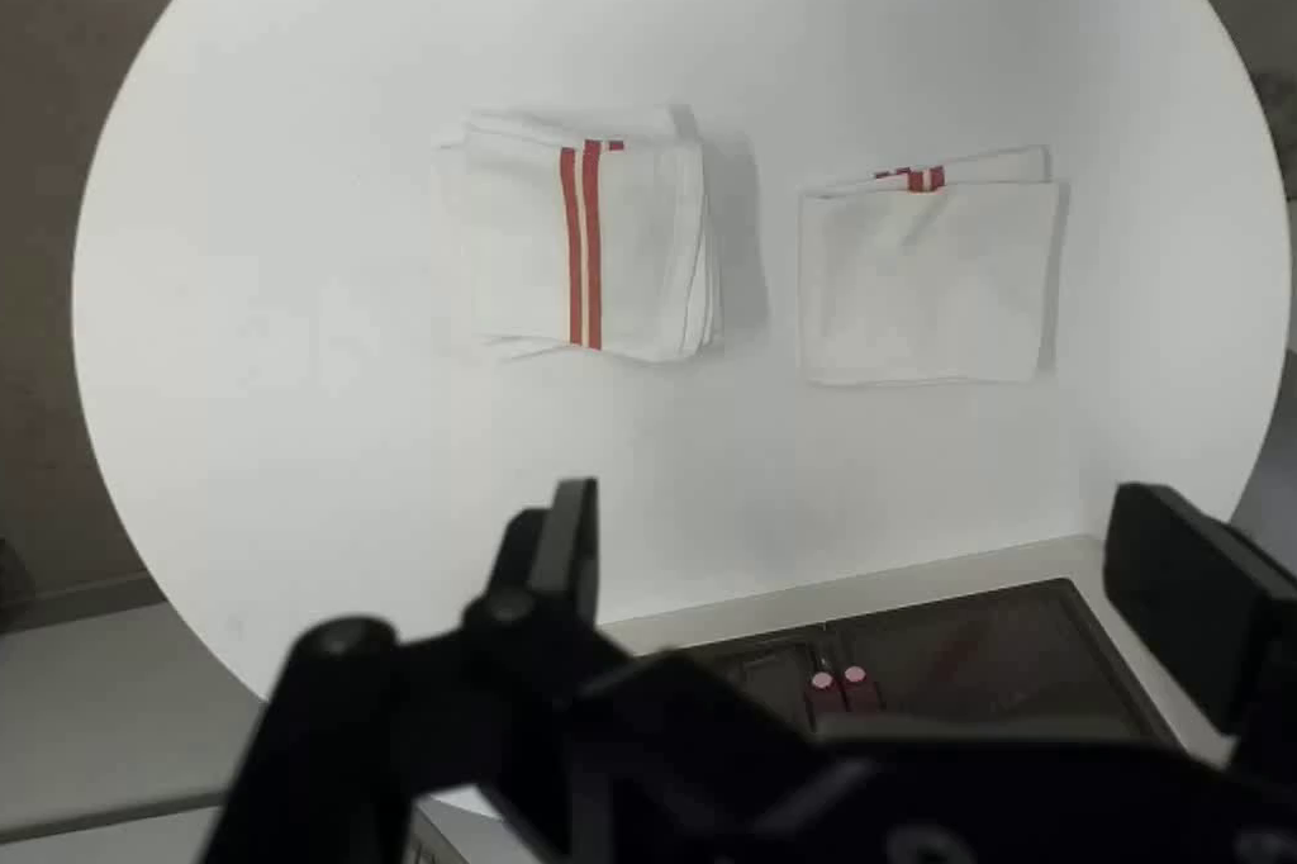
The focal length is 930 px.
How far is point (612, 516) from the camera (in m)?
0.764
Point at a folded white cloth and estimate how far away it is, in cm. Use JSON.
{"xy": [927, 286], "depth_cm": 65.4}
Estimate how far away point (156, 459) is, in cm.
73.2
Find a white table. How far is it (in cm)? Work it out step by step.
Location: (307, 397)
Endpoints: (72, 282), (1283, 360)
Apparent span = sqrt((1283 - 72)**2 + (360 - 282)**2) = 1214 px
True span ~ 89.8 cm
Distance from the camera = focal length * true span / apparent span = 930 * 89.8 / 1214 = 68.8 cm
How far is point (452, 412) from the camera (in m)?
0.715
